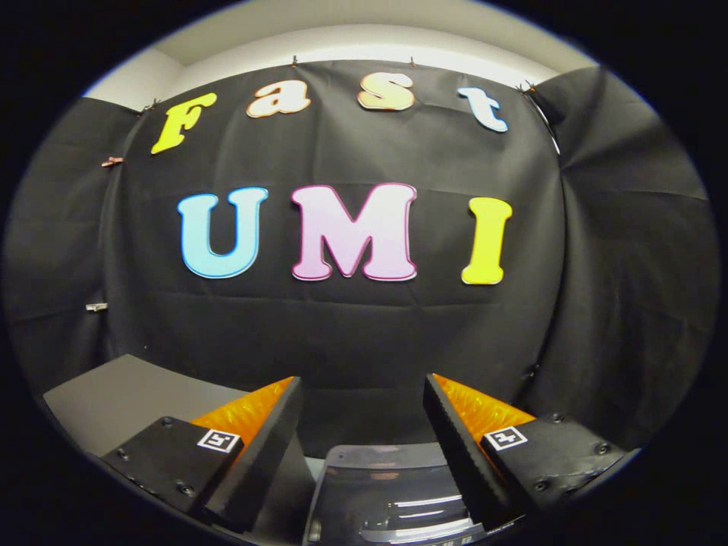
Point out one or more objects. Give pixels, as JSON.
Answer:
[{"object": "washing machine", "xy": [390, 493]}]

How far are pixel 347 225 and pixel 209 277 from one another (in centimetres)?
41.9

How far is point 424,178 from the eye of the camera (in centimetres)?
59.2

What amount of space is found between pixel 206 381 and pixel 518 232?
44.15 inches

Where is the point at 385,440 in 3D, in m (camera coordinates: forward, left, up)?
(0.629, -0.072, -0.649)

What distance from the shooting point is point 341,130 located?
0.576 meters

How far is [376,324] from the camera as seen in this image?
0.609 metres

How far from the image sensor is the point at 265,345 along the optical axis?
1.979 ft

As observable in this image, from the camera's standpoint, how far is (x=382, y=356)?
0.614 meters

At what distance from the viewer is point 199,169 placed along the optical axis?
1.853 feet

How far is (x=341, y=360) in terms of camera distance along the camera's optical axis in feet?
2.004

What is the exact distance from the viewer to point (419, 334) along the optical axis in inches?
24.19

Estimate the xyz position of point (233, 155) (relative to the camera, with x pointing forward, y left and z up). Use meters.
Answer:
(0.568, 0.390, 0.403)

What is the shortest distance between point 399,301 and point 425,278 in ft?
0.310

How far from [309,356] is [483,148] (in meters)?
0.868
